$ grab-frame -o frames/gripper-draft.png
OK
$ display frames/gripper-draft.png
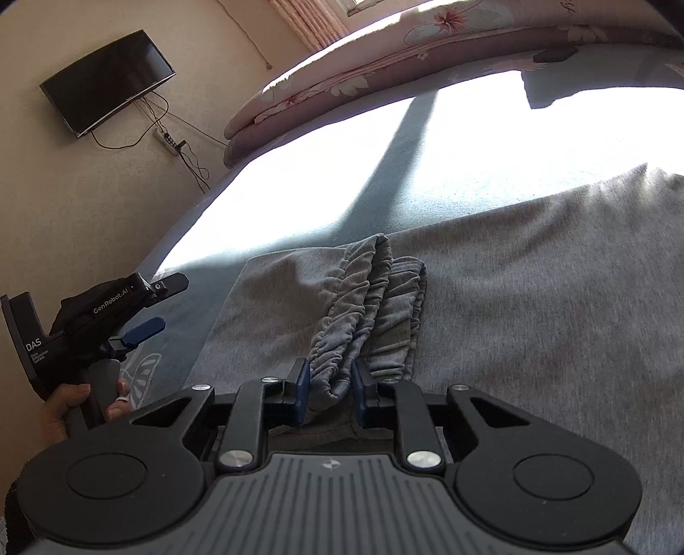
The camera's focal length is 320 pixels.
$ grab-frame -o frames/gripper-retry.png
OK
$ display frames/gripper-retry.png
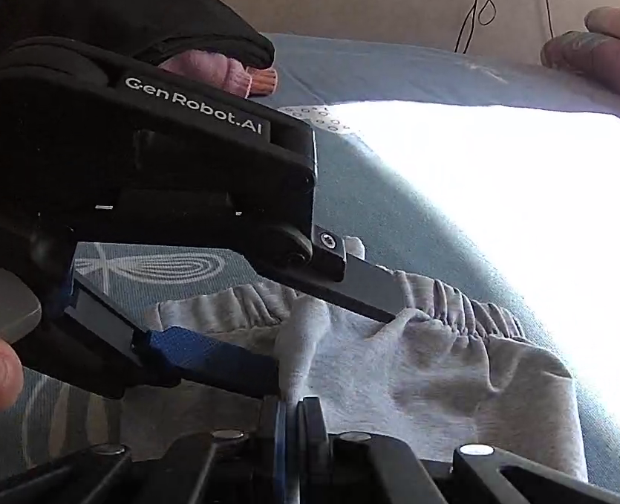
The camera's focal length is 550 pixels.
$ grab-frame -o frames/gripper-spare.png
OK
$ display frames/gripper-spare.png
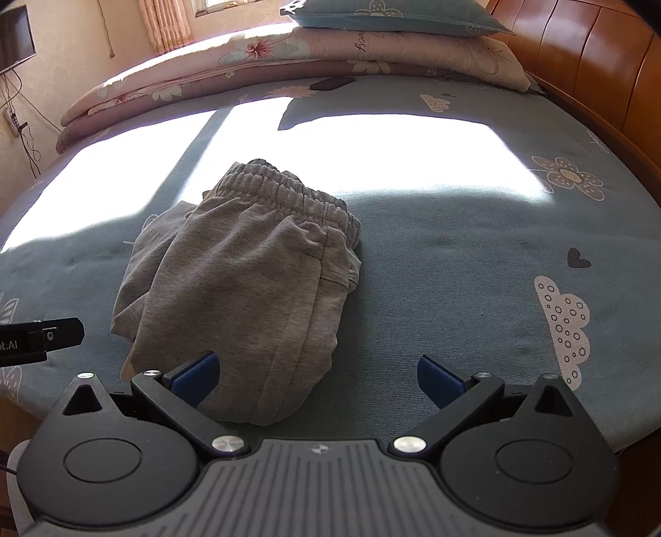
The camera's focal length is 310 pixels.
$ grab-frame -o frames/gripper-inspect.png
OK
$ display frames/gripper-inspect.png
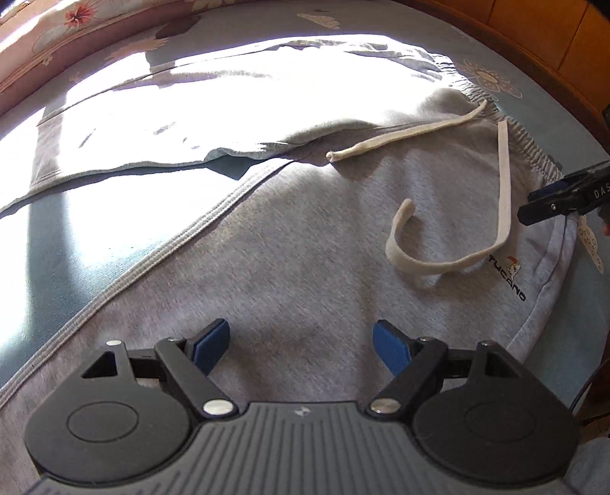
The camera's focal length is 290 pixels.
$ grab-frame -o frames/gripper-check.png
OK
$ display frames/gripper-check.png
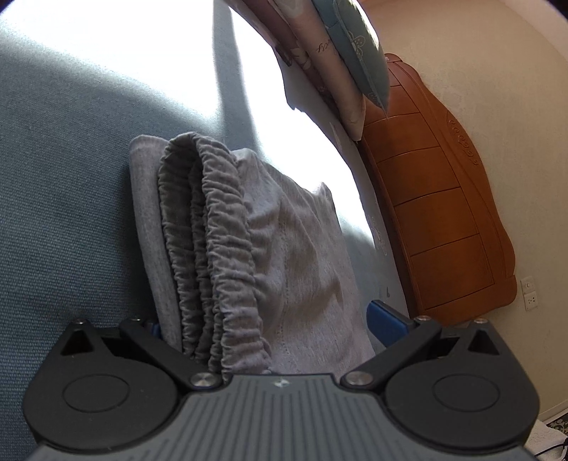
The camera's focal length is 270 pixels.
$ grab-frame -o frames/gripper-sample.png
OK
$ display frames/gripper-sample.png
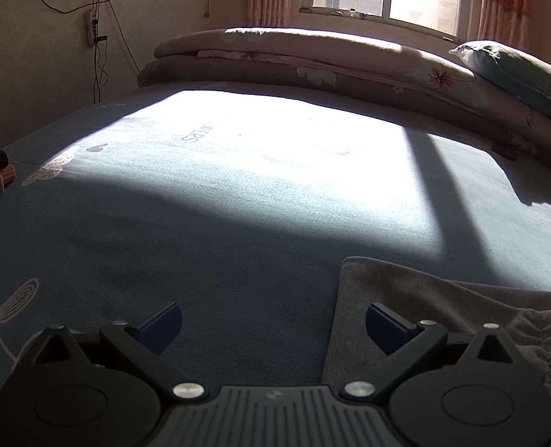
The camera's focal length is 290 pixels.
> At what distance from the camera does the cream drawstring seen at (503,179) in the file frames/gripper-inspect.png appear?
The camera is separated from the cream drawstring seen at (503,179) in the file frames/gripper-inspect.png by 23.4 centimetres.
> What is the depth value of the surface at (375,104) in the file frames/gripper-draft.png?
The depth of the surface at (375,104) in the file frames/gripper-draft.png is 67.5 centimetres.
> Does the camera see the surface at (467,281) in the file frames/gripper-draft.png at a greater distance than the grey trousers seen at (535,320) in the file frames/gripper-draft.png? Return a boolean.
True
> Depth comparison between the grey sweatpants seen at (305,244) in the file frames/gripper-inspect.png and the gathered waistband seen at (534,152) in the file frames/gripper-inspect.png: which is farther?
Seen from the camera, of the grey sweatpants seen at (305,244) in the file frames/gripper-inspect.png and the gathered waistband seen at (534,152) in the file frames/gripper-inspect.png the further one is the gathered waistband.
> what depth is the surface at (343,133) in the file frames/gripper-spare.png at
The surface at (343,133) in the file frames/gripper-spare.png is at a depth of 53.2 centimetres.
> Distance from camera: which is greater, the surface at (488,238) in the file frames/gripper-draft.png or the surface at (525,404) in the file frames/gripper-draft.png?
In terms of distance to the camera, between the surface at (488,238) in the file frames/gripper-draft.png and the surface at (525,404) in the file frames/gripper-draft.png the larger belongs to the surface at (488,238) in the file frames/gripper-draft.png.
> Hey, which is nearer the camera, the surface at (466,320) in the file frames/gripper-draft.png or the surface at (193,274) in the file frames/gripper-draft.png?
Comparing how far the surface at (466,320) in the file frames/gripper-draft.png and the surface at (193,274) in the file frames/gripper-draft.png are from the camera, the nearer is the surface at (466,320) in the file frames/gripper-draft.png.
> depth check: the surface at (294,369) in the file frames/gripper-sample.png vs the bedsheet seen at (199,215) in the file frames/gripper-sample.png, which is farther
Between the surface at (294,369) in the file frames/gripper-sample.png and the bedsheet seen at (199,215) in the file frames/gripper-sample.png, the greater distance from the camera belongs to the bedsheet seen at (199,215) in the file frames/gripper-sample.png.
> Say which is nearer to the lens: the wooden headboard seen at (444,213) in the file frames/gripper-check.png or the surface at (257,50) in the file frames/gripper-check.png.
Between the wooden headboard seen at (444,213) in the file frames/gripper-check.png and the surface at (257,50) in the file frames/gripper-check.png, the one closer to the camera is the surface at (257,50) in the file frames/gripper-check.png.
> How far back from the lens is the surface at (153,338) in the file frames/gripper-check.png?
The estimated depth of the surface at (153,338) in the file frames/gripper-check.png from the camera is 7.6 centimetres.
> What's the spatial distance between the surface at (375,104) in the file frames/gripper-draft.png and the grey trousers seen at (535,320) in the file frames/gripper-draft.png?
The distance of the surface at (375,104) in the file frames/gripper-draft.png from the grey trousers seen at (535,320) in the file frames/gripper-draft.png is about 70.8 centimetres.
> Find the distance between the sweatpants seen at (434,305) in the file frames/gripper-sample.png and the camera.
Relative to the camera, the sweatpants seen at (434,305) in the file frames/gripper-sample.png sits at a depth of 17.4 centimetres.
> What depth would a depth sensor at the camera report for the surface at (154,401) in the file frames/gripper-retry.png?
The camera sees the surface at (154,401) in the file frames/gripper-retry.png at a depth of 21.2 centimetres.
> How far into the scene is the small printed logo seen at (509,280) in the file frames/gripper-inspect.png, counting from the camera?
The photo places the small printed logo seen at (509,280) in the file frames/gripper-inspect.png at a depth of 18.8 centimetres.
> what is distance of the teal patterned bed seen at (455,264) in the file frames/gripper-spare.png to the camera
Seen from the camera, the teal patterned bed seen at (455,264) in the file frames/gripper-spare.png lies at a depth of 31.8 centimetres.
